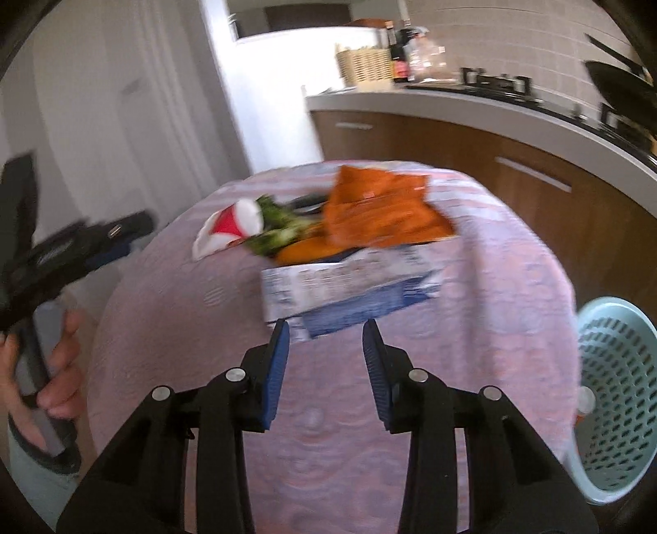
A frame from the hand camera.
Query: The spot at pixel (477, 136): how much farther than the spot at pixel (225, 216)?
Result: Depth difference is 69mm.
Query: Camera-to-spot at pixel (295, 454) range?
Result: Close to 131mm.
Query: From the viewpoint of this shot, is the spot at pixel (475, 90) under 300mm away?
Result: no
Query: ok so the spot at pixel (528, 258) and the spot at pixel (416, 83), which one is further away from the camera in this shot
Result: The spot at pixel (416, 83) is further away.
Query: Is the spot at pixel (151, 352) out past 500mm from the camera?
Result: no
